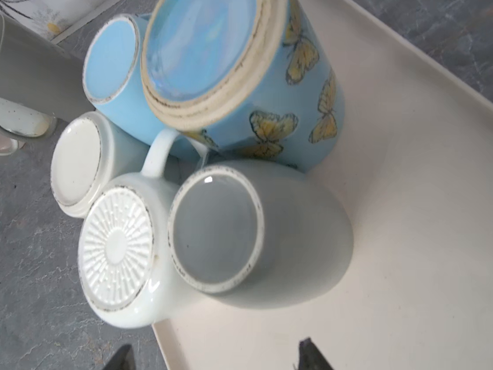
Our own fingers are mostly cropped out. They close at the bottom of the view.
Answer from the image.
tool tip to the tall grey mug:
349mm
camera-to-beige tray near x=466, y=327 distance:
152mm
the beige tray sideways distance from gripper:
Right by 130mm
